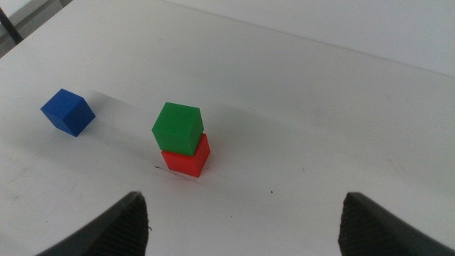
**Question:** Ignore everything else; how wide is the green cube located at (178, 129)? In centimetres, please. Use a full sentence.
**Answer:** Measured across, the green cube located at (178, 129) comes to 6.5 cm.

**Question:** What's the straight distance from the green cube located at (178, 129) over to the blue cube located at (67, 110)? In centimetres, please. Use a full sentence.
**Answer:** The straight-line distance between the green cube located at (178, 129) and the blue cube located at (67, 110) is 21.2 cm.

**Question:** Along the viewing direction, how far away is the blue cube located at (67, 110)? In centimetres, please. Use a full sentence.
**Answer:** The camera is separated from the blue cube located at (67, 110) by 50.6 cm.

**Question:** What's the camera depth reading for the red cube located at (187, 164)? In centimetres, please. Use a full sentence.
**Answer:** The distance from the camera to the red cube located at (187, 164) comes out to 45.7 cm.

